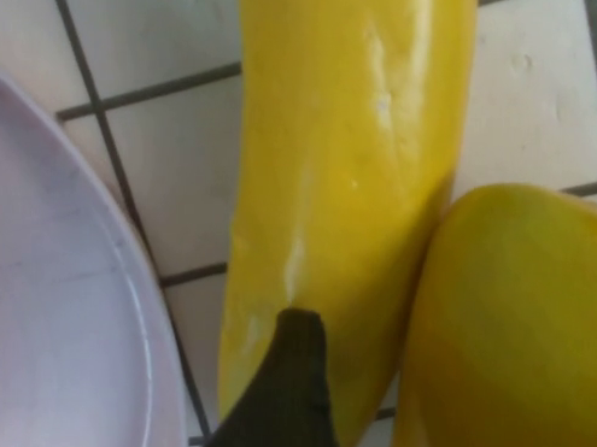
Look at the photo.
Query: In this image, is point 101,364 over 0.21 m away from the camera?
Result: nope
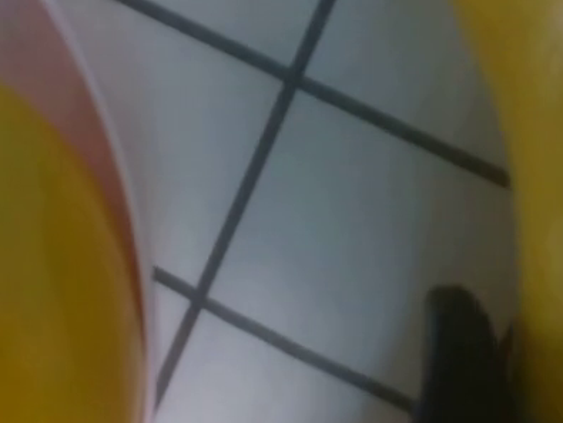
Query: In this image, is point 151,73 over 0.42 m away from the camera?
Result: nope
